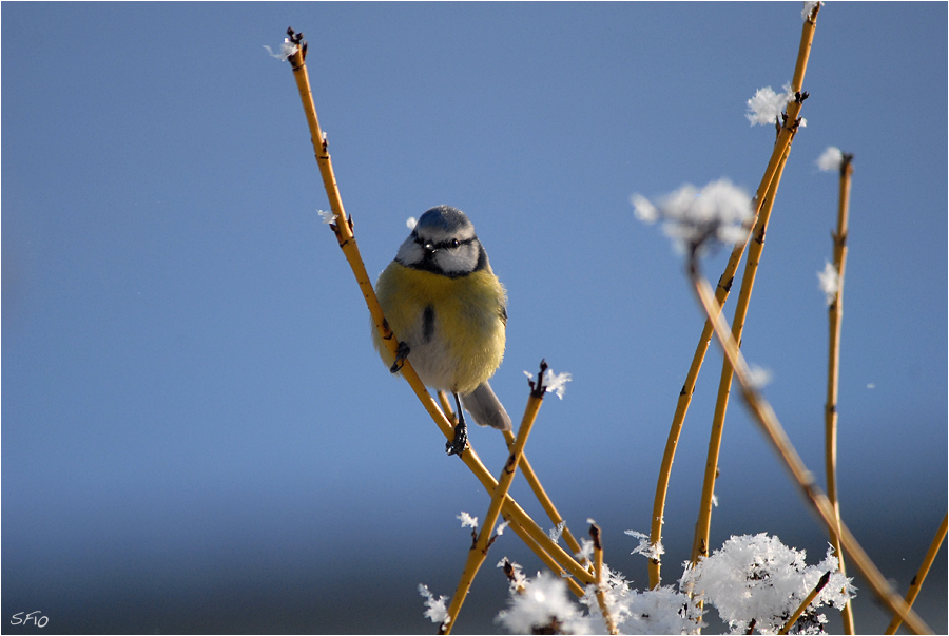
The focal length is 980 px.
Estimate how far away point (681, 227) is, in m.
0.272
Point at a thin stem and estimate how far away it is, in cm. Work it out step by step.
Pixel: (724, 291)
Edges: (653, 586), (817, 8)
Size in pixels = √((817 − 653)² + (586 − 8)²) = 601 px
Physical size ≈ 25.9 cm
Depth = focal length × physical size / size in pixels = 980 × 25.9 / 601 = 42.2 cm
